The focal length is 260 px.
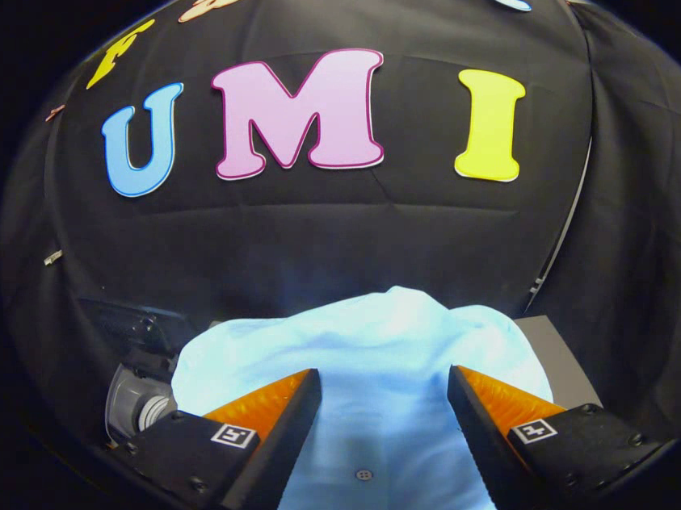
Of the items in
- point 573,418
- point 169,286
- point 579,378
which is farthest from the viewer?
point 169,286

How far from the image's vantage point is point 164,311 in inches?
27.70

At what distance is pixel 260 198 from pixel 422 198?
1.073 feet

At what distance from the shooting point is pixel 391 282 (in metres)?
0.59

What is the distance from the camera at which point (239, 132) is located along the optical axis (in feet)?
1.47

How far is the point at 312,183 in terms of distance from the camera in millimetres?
496

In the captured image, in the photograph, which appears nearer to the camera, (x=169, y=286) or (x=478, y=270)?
(x=478, y=270)

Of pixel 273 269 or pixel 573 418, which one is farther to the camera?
pixel 273 269

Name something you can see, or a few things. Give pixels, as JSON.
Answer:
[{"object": "light blue buttoned shirt", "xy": [378, 349]}, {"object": "washing machine", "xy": [132, 404]}]

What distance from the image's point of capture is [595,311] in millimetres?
414

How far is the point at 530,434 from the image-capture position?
5.1 centimetres

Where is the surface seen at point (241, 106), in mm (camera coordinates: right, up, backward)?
(-210, 331, -419)

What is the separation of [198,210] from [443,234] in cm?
54.8

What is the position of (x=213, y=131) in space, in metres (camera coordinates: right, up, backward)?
(-0.274, 0.289, -0.445)

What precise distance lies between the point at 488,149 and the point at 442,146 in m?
0.10

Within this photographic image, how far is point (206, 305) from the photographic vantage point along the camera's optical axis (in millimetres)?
671

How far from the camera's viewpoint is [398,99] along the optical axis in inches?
15.71

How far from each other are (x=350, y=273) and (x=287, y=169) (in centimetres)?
29.0
